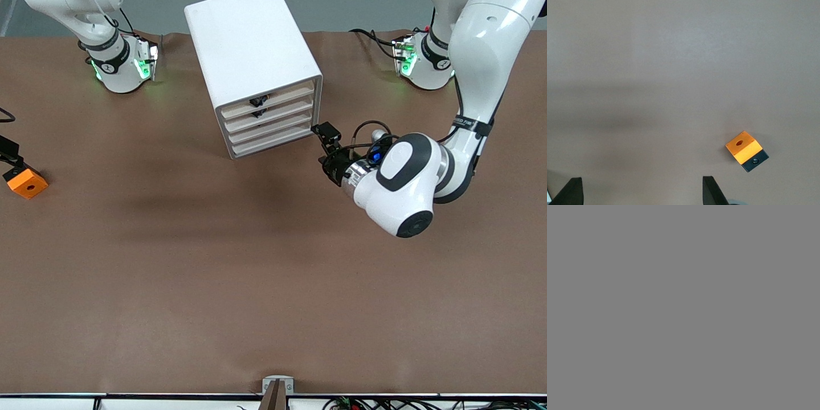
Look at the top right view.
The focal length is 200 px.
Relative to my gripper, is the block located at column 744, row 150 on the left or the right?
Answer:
Right.
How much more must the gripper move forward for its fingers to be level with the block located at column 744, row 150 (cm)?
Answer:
35.9 centimeters.
